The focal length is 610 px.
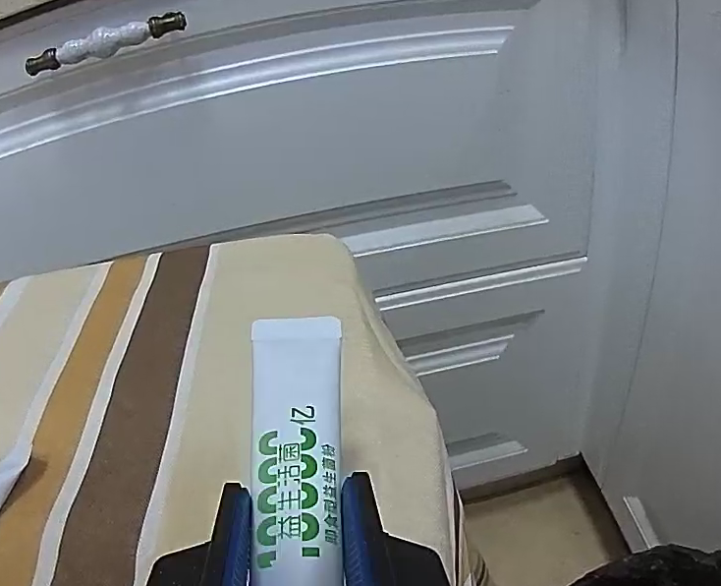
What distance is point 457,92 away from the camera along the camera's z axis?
1.514ft

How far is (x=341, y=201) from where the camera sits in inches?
19.41

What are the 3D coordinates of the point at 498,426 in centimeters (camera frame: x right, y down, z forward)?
(16.4, 15.3, 68.6)

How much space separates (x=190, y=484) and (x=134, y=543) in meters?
0.028

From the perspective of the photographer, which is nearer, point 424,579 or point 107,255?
point 424,579

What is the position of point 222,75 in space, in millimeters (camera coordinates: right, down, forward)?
(-97, -162, 416)

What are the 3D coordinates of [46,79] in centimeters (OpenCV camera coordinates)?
(-22.4, -16.3, 38.0)

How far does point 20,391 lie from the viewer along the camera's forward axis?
0.784 feet

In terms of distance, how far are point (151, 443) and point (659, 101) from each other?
0.464 m

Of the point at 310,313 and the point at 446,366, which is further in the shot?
the point at 446,366

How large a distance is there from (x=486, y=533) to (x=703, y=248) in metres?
0.499

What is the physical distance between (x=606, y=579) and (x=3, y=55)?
1.848ft

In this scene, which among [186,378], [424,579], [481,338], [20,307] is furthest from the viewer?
[481,338]

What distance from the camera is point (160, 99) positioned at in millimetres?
414

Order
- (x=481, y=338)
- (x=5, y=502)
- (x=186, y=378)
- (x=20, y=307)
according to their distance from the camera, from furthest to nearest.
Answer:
(x=481, y=338)
(x=20, y=307)
(x=186, y=378)
(x=5, y=502)

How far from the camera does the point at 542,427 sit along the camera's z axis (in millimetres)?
703

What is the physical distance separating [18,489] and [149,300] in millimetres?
124

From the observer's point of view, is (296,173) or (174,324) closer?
(174,324)

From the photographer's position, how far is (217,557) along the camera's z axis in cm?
8.8

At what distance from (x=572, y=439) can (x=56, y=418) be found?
0.662 meters

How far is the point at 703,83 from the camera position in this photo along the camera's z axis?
1.269 ft

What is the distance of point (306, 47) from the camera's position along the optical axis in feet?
1.377

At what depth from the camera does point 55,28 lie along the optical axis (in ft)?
1.178
